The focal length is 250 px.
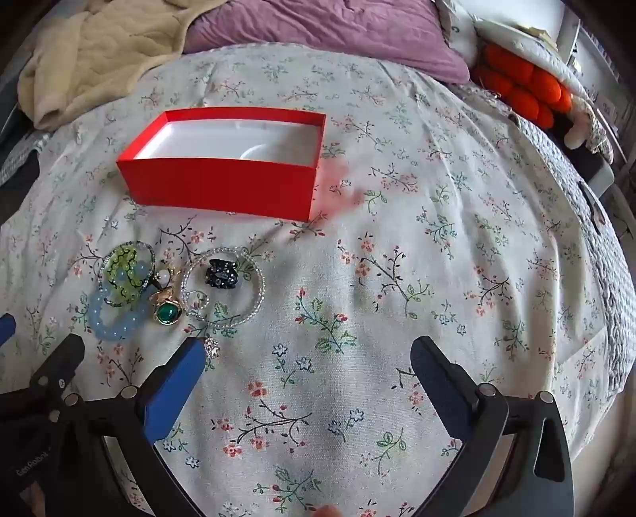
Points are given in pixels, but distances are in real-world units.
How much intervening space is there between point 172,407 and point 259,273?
0.12m

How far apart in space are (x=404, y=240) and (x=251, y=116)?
0.19 meters

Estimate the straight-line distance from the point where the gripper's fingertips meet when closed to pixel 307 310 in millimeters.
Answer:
40

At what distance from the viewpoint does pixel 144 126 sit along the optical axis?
256 mm

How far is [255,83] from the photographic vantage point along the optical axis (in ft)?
1.00

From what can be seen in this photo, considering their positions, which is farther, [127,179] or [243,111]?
[243,111]

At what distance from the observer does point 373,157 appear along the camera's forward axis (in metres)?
0.25

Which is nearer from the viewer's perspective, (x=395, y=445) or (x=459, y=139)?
(x=395, y=445)

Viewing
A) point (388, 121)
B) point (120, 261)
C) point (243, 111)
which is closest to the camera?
point (120, 261)

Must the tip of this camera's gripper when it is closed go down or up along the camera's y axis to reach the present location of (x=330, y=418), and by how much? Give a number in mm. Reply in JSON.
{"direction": "down", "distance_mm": 55}

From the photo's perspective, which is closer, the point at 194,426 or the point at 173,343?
the point at 194,426

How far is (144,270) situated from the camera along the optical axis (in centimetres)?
16.6

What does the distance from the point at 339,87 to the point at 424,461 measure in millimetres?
477

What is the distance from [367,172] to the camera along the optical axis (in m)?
0.24

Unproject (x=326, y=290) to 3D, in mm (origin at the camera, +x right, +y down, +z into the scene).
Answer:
(10, 15, 174)

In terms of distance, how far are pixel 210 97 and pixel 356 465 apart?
18.53 inches

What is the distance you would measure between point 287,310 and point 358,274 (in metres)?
0.06

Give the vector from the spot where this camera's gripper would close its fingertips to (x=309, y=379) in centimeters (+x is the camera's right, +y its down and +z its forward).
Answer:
(-0.2, 3.3, 1.5)

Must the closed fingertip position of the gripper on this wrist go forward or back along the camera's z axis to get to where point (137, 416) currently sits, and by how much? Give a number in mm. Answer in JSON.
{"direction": "back", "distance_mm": 79}

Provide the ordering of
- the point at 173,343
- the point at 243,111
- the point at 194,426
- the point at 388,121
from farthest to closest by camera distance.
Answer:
the point at 388,121
the point at 243,111
the point at 173,343
the point at 194,426

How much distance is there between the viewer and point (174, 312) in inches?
5.89

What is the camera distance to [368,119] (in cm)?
28.9

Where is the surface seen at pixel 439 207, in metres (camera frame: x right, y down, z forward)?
(0.133, -0.065, 0.225)

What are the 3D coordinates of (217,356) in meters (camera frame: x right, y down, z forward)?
(-0.062, 0.057, 0.147)

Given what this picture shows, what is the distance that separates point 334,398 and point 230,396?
2.58 inches

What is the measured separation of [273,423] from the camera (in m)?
0.13

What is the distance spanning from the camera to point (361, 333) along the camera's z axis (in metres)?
0.16
